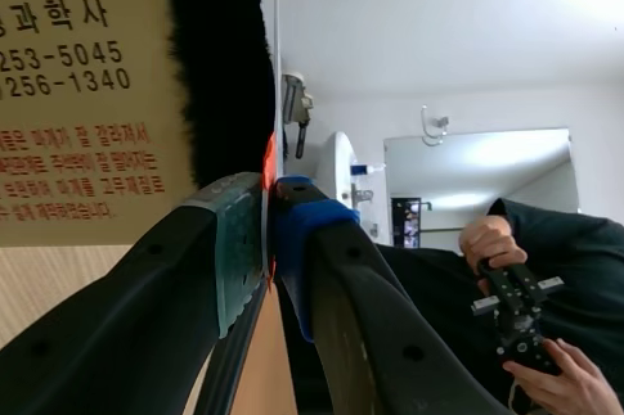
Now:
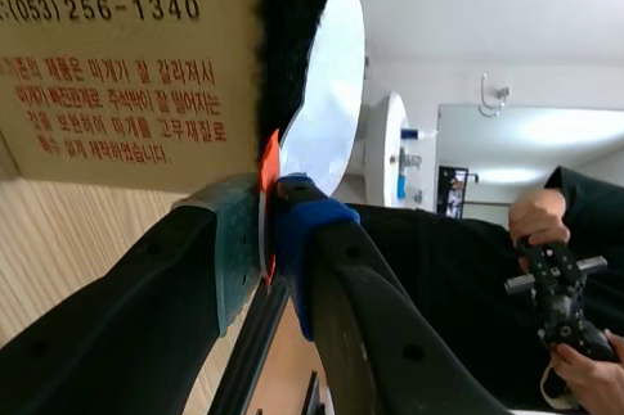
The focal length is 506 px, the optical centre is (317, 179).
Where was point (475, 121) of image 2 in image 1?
[420, 151]
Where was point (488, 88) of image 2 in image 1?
[428, 118]
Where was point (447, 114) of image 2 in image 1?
[392, 148]
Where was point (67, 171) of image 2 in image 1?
[16, 235]
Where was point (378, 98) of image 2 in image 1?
[325, 137]
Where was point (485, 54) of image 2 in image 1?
[422, 87]
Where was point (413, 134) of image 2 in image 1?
[362, 169]
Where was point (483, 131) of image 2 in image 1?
[429, 160]
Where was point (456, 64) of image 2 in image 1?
[395, 99]
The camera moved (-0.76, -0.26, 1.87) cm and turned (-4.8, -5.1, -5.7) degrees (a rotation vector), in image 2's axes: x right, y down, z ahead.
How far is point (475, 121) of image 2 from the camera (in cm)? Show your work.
In image 1: (420, 151)
Lens distortion: small
With the camera's turn undone = (420, 151) rotated by (4.8, 5.1, 5.7) degrees = (473, 120)
Disparity in x = 473 - 475 = -2 px, too small to triangulate
Depth by eye: about 253.4 cm
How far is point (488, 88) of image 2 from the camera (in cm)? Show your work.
In image 1: (428, 118)
Lens distortion: small
With the camera's turn undone = (428, 118) rotated by (4.8, 5.1, 5.7) degrees = (486, 87)
Disparity in x = 486 - 488 = -2 px, too small to triangulate
Depth by eye: about 240.4 cm
